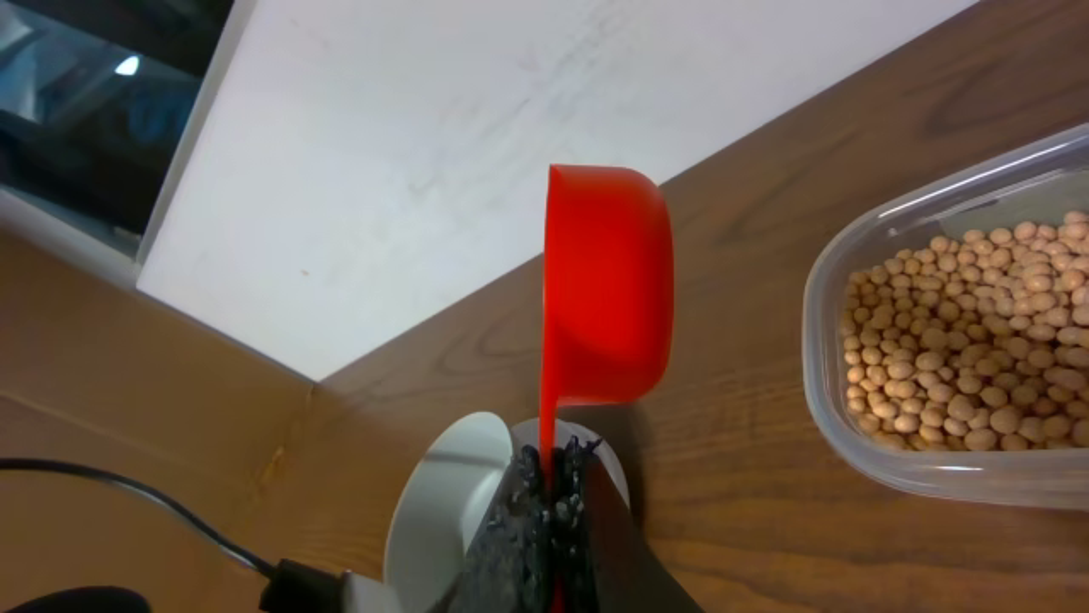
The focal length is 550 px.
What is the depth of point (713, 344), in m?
0.353
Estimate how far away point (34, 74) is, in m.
0.717
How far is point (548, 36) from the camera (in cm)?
42.3
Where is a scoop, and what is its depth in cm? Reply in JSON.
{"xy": [606, 223], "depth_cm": 9.5}
